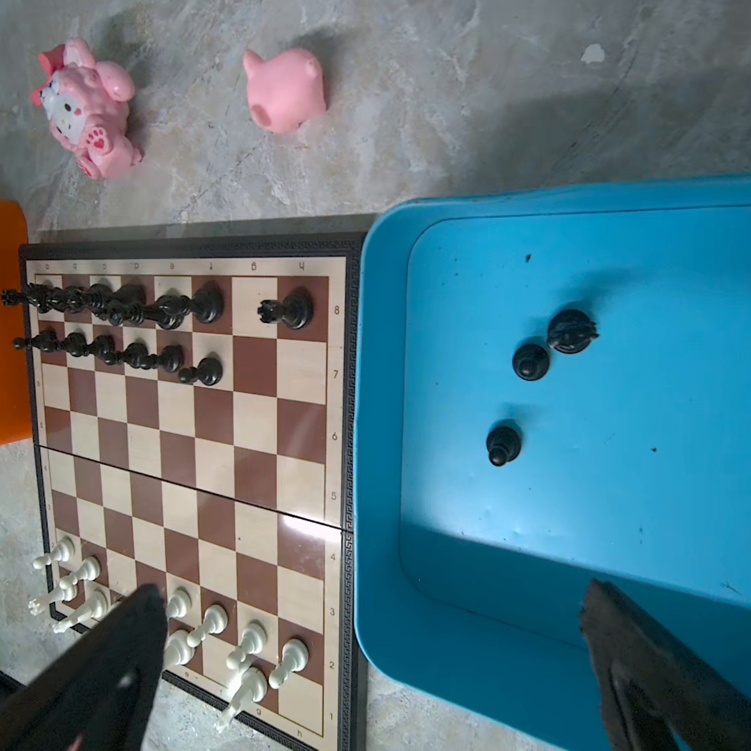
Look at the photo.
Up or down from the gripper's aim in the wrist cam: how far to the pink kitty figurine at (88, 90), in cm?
Jog 10.6 cm up.

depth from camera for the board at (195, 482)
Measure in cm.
That's 27.3 cm.

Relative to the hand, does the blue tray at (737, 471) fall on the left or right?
Confirmed: right.

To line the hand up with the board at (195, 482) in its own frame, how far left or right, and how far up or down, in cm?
To center the board at (195, 482) on the tool axis, the gripper moves 10.9 cm left and 10.0 cm down.

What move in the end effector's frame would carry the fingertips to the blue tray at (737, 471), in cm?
Move 14.4 cm right, 2.5 cm down and 7.0 cm forward.

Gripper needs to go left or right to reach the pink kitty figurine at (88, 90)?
The answer is left.

